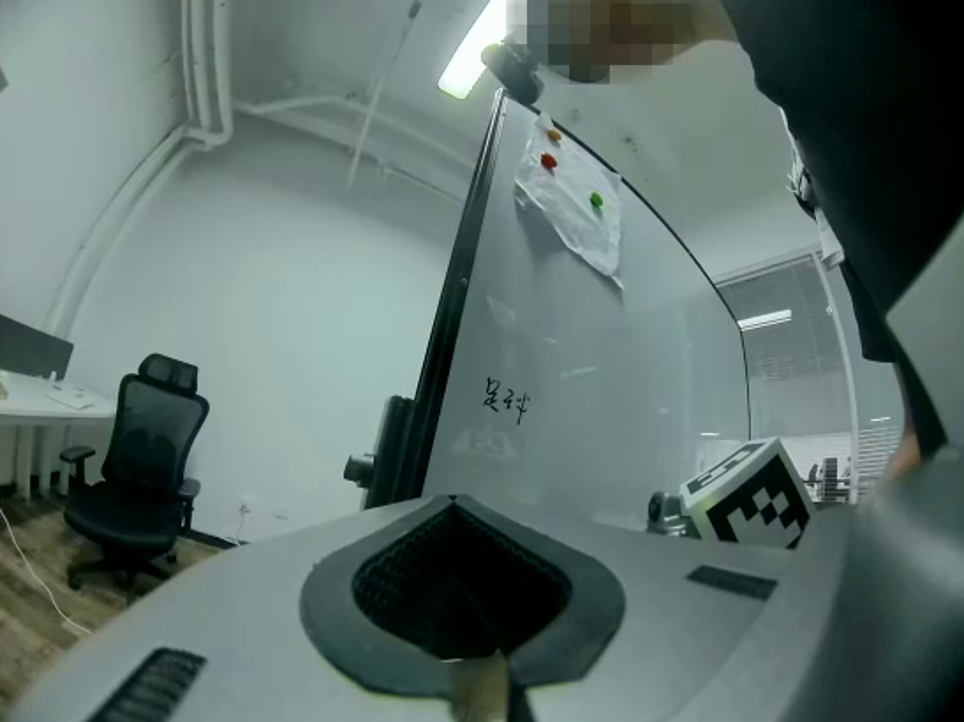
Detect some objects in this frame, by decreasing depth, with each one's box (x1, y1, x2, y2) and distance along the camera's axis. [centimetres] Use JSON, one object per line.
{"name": "white paper sheet", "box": [515, 114, 622, 289], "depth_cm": 34.4}
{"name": "whiteboard", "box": [421, 99, 749, 525], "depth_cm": 26.1}

